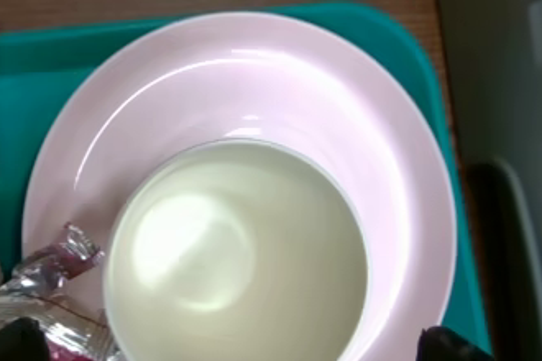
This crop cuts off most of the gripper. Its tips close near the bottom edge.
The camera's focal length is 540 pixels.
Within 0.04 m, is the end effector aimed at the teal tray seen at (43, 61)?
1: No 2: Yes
1
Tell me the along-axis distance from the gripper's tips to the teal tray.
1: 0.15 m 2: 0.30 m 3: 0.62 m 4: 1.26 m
1
